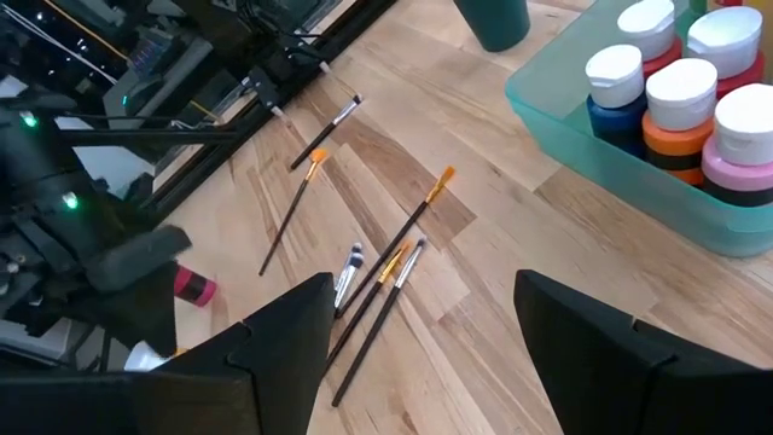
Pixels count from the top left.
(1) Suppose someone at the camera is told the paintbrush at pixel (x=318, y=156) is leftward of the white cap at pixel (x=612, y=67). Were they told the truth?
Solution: Yes.
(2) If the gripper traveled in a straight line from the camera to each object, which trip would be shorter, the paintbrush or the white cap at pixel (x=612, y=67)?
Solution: The white cap.
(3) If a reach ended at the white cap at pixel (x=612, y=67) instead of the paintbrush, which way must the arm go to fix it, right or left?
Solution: Left.
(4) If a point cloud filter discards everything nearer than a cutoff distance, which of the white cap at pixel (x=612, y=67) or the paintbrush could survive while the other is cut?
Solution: The paintbrush.
